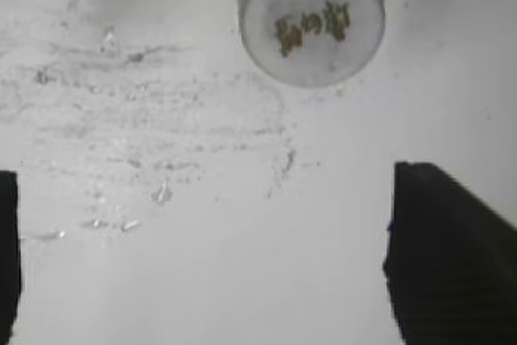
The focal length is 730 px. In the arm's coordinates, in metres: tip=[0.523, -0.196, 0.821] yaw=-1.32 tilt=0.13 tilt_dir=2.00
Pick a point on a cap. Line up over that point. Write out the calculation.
Cap: at (313, 11)
Going straight down, the gripper lands at: (231, 86)
Gap right in the image ≈ 0.017 m
Gap up in the image ≈ 0.023 m
Image right, in the arm's axes = (cos(yaw), sin(yaw)) = (cos(-1.32), sin(-1.32)) = (0.248, -0.969)
Image up, in the arm's axes = (-sin(yaw), cos(yaw)) = (0.969, 0.248)
Move = gap right × image right + gap up × image up = 0.017 × (0.248, -0.969) + 0.023 × (0.969, 0.248) = (0.027, -0.011) m
New position = tip + move = (0.523, -0.196) + (0.027, -0.011) = (0.550, -0.207) m
Distance to move = √(0.027² + (-0.011)²) = 0.029 m
Lined up already (within 0.02 m)? 0.029 ≥ 0.02, so no
